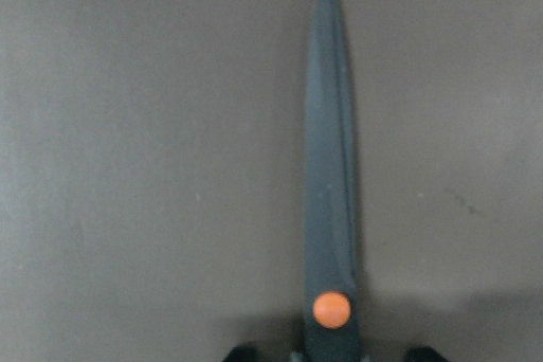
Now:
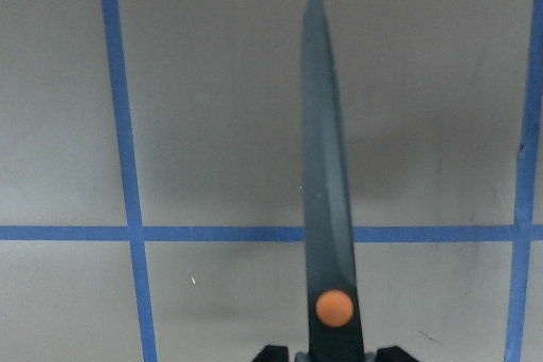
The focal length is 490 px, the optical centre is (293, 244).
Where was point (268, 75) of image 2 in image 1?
out of view
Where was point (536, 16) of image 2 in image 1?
out of view
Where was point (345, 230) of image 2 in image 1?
moved
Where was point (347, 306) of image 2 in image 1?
moved
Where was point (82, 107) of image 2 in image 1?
out of view
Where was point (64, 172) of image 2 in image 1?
out of view
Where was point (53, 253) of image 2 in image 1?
out of view
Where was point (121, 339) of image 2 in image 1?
out of view
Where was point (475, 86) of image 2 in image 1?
out of view
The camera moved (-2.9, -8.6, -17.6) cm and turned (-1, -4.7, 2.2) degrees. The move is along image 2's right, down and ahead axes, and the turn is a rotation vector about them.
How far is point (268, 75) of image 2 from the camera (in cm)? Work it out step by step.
In image 1: out of view, so can't triangulate
Depth by eye ≈ 28.0 cm
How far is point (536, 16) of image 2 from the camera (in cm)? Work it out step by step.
In image 1: out of view, so can't triangulate
Depth by eye ≈ 26.3 cm
